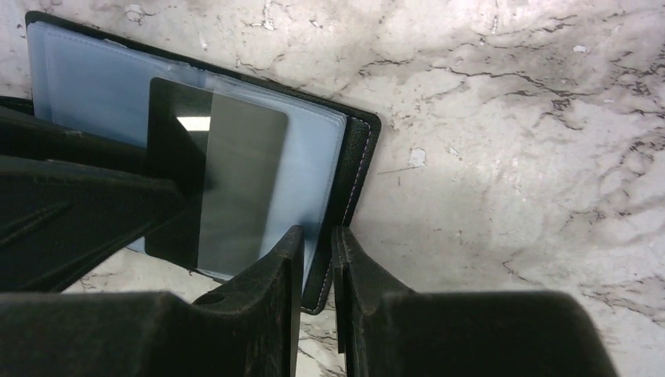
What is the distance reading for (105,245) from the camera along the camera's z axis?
118mm

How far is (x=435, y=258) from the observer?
0.15 meters

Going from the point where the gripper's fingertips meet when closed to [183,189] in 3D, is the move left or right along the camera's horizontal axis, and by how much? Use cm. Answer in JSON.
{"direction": "left", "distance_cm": 6.0}

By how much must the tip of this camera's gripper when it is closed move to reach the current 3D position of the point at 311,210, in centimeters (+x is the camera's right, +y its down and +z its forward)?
(-0.3, -1.0, -0.2)

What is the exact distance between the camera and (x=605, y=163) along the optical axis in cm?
12.2

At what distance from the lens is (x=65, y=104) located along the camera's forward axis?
0.15 metres

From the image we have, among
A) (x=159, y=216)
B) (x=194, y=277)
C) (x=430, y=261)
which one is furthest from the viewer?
(x=194, y=277)

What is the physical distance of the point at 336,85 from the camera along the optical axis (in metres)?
0.13

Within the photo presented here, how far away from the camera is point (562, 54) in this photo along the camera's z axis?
0.371 feet

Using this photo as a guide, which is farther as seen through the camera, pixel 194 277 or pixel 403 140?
pixel 194 277

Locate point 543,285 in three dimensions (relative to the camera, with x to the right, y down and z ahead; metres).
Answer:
(0.088, 0.040, 0.142)

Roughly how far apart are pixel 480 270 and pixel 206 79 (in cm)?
14.0

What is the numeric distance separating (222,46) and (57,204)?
8.1cm

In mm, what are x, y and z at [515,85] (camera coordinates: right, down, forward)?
(64, -37, 119)

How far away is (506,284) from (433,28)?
0.11 metres

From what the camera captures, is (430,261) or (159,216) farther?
(430,261)

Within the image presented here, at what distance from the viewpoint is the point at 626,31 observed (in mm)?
108

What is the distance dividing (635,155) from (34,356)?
0.16 m

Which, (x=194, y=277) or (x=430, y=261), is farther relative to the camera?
(x=194, y=277)

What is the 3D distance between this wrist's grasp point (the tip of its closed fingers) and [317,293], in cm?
3.4

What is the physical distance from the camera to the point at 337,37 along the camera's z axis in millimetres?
126

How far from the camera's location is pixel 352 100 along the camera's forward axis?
133 mm

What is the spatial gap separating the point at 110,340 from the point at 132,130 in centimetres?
13.9

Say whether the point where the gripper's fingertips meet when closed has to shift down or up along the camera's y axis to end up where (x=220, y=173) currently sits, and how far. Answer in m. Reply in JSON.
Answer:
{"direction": "up", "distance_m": 0.026}

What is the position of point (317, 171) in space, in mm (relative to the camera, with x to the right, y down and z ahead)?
(-7, -8, 141)

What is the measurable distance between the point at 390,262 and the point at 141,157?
11.7 cm

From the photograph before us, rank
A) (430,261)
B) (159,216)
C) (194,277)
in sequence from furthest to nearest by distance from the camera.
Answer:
(194,277) → (430,261) → (159,216)
